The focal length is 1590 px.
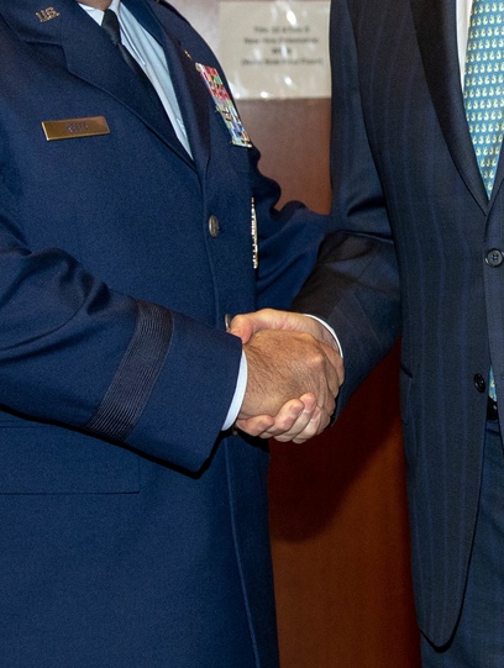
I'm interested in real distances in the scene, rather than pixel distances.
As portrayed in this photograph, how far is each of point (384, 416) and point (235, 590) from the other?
2.09 metres

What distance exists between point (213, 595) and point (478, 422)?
14.9 inches

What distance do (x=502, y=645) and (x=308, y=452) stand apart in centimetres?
205

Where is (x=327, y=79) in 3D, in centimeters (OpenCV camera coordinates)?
(19, -64, 401)

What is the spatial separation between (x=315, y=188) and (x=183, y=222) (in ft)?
6.73

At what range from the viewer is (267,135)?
3.95 meters

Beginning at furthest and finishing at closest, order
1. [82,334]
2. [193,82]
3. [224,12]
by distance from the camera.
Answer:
[224,12] > [193,82] > [82,334]

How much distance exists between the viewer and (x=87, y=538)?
1.84 meters

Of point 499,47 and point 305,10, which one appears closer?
point 499,47

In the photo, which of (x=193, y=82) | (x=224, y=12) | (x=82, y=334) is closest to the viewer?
(x=82, y=334)

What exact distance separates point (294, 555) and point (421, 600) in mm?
2018

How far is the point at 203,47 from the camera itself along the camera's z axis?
2.30m

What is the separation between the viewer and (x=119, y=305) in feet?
5.88

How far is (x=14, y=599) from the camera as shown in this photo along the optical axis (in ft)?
5.95

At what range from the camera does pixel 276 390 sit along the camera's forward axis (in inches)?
74.6

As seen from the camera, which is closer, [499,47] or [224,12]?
[499,47]

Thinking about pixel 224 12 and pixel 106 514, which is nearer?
pixel 106 514

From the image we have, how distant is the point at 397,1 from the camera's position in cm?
209

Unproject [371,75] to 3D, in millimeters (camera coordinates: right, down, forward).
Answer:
(157, -339, 2093)

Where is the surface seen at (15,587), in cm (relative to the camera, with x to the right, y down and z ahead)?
(-27, 29, 181)

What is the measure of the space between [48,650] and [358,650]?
234 centimetres

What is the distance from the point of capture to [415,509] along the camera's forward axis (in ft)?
6.67

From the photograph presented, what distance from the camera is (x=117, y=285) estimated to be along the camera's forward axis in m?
1.89
